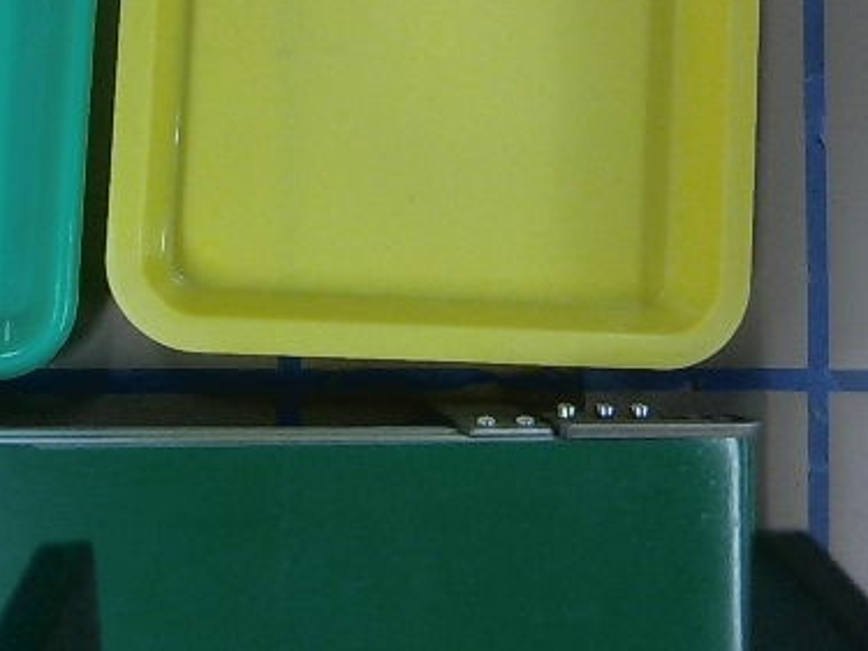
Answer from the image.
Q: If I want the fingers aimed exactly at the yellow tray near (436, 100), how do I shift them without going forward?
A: Right: 30 mm / up: 54 mm
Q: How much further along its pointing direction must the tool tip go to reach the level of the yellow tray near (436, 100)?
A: 311 mm
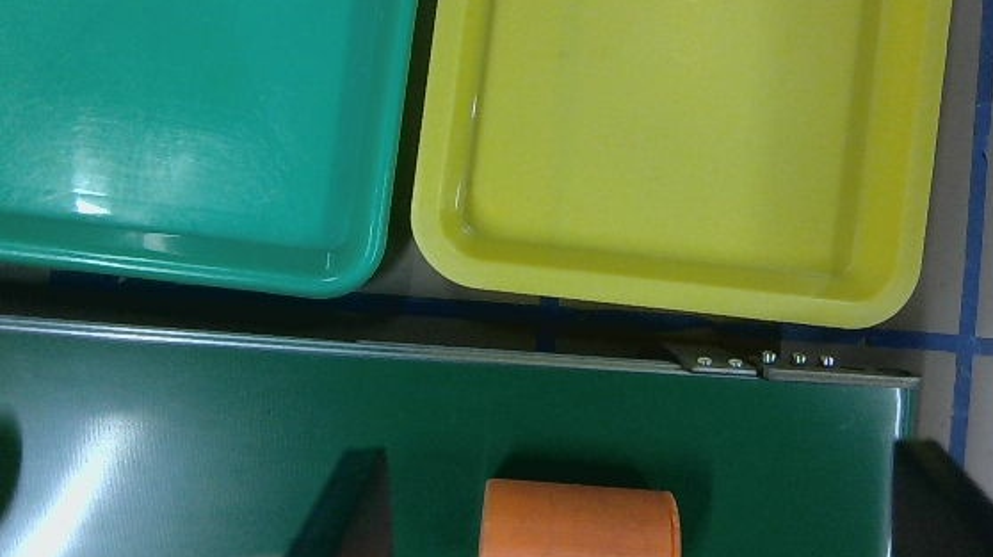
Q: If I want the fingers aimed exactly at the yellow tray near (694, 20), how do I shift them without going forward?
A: Right: 53 mm / up: 103 mm
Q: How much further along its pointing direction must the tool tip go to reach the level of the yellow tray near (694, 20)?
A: 299 mm
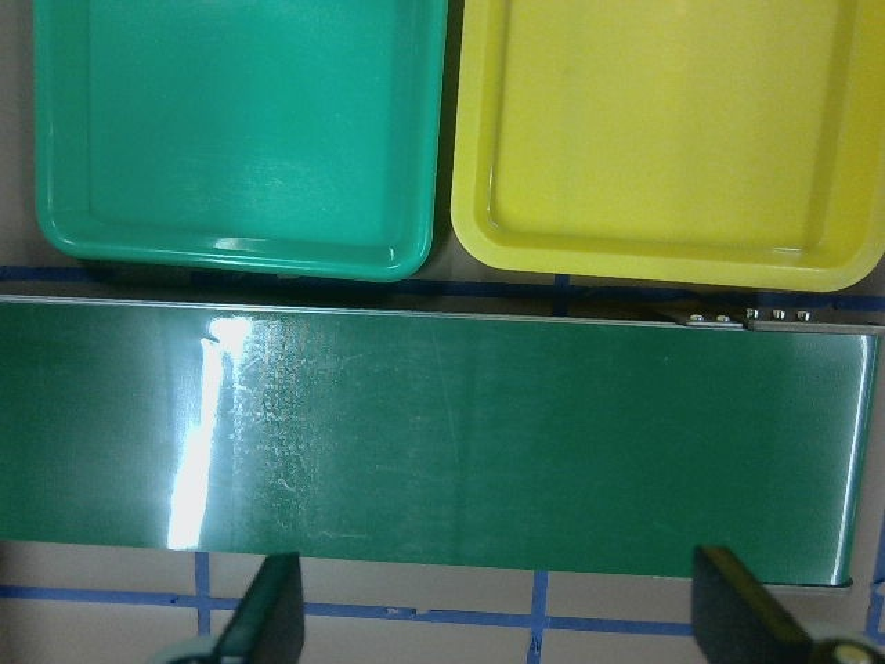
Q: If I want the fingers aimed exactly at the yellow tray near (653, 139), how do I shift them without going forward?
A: Right: 118 mm / up: 151 mm
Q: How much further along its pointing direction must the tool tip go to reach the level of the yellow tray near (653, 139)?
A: 264 mm
